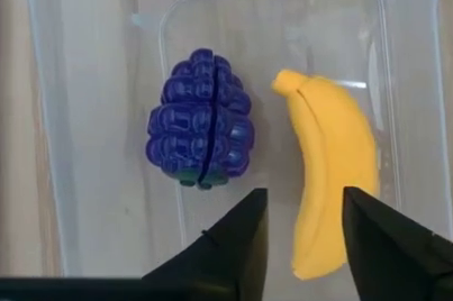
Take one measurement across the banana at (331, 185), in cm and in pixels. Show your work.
True size ~ 8.6 cm
Edge pixels: (319, 77), (340, 266)
Size in pixels = sqrt((340 - 319)**2 + (266 - 77)**2) = 190 px
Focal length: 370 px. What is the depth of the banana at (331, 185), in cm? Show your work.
Depth = focal length * true size / size in pixels = 370 * 8.6 / 190 = 16.7 cm
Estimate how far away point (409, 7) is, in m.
0.18
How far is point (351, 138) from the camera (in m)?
0.15
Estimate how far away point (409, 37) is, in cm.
18.1
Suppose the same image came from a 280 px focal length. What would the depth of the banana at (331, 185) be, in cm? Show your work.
Depth = focal length * true size / size in pixels = 280 * 8.6 / 190 = 12.7 cm
